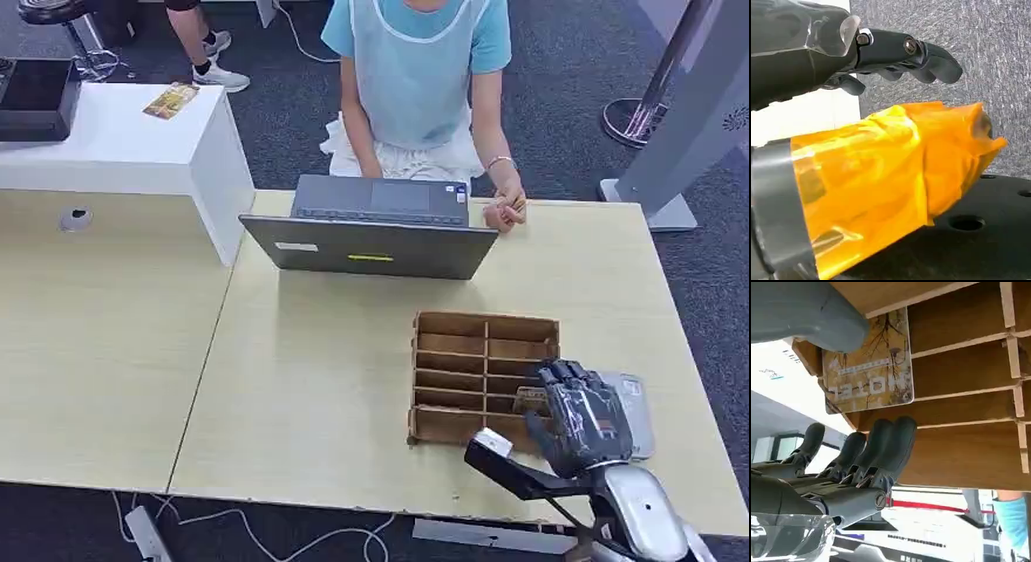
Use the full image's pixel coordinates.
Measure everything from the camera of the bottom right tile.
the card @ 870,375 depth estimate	13.2 cm
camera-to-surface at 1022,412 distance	13.7 cm
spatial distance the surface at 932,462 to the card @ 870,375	10.1 cm
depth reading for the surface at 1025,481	17.5 cm
